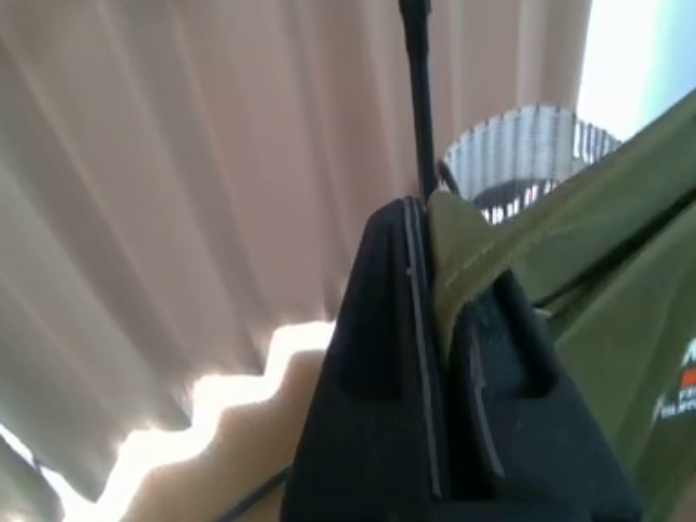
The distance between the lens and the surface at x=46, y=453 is 94.6 centimetres.
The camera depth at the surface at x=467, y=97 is 106.3 centimetres.
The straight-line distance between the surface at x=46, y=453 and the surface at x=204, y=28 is 69.0 centimetres.
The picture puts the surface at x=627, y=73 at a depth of 130.2 centimetres.
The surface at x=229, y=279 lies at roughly 98.3 centimetres from the camera.
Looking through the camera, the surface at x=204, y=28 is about 74.4 centimetres away.
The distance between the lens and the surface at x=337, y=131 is 94.3 centimetres.
